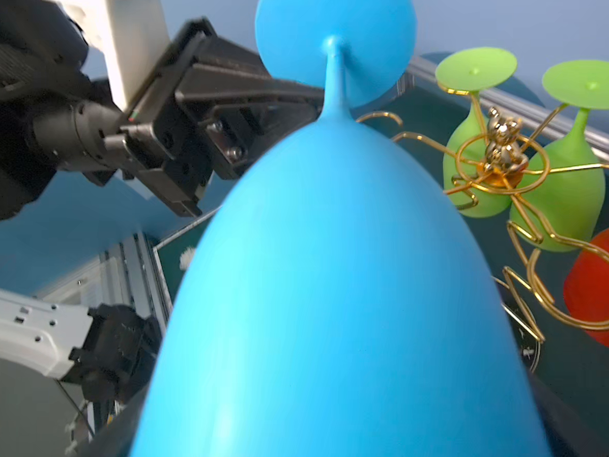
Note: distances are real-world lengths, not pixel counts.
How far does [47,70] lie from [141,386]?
1.462 ft

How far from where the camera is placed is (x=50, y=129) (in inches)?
8.78

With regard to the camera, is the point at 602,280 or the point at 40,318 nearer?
the point at 602,280

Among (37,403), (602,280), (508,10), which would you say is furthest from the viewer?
(37,403)

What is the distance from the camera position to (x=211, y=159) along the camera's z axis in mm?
203

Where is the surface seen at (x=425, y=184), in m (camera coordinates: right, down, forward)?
(0.028, -0.010, 0.077)

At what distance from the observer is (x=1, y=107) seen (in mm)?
219

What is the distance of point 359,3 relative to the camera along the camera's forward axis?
5.82 inches

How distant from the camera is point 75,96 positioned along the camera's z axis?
0.681ft

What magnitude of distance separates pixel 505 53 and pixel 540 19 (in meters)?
0.313

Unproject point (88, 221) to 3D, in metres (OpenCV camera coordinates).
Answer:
(-0.420, -0.019, 0.732)

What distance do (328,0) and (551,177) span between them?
0.293 metres

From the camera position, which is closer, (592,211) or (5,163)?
(5,163)

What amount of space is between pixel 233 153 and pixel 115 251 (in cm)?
69.0

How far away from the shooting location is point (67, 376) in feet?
1.494

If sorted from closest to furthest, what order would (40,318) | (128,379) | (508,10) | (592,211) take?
1. (592,211)
2. (40,318)
3. (128,379)
4. (508,10)

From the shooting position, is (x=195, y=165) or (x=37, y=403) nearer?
(x=195, y=165)

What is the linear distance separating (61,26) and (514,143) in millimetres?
297

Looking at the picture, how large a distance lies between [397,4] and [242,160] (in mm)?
111

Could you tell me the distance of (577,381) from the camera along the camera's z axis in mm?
414

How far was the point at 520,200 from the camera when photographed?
26.0 centimetres

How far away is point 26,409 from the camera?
61.3 centimetres

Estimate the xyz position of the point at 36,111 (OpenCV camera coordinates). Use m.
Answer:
(-0.163, -0.068, 0.222)
